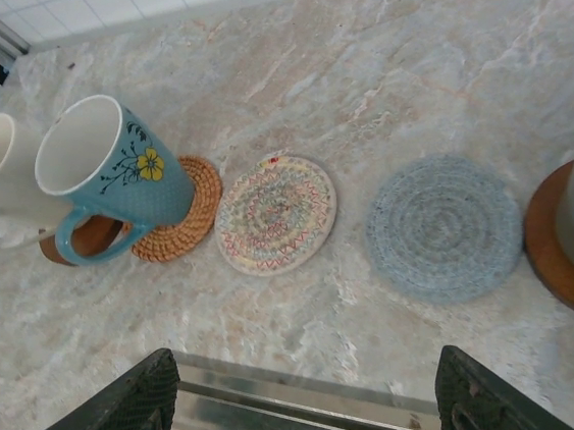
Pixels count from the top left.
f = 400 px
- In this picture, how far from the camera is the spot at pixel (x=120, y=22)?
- Its depth is about 58.8 cm.
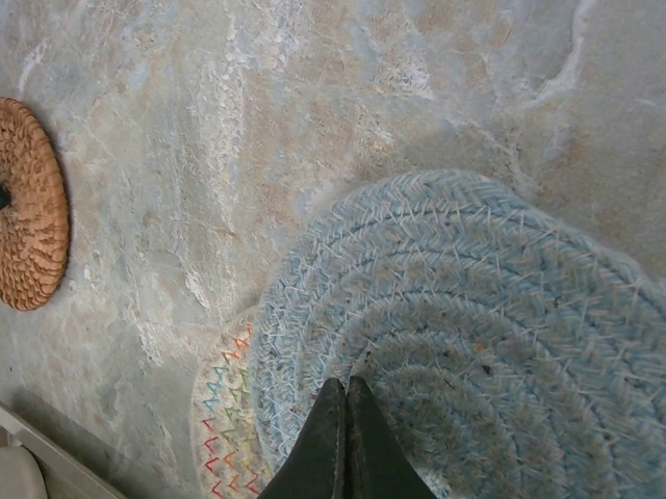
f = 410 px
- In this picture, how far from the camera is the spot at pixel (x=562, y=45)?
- Its depth is about 7.7 cm.
